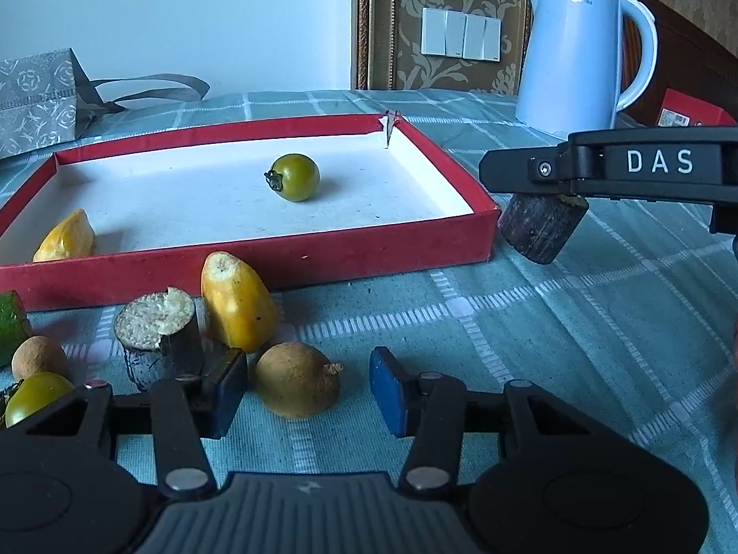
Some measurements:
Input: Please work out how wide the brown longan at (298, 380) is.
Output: Best guess: 3.2 cm.
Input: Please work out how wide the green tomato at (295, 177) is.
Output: Best guess: 3.6 cm.
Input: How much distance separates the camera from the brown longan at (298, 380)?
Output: 14.1 cm from the camera.
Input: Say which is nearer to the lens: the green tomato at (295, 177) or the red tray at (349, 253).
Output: The red tray is closer.
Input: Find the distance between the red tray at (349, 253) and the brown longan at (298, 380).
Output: ~8.1 cm
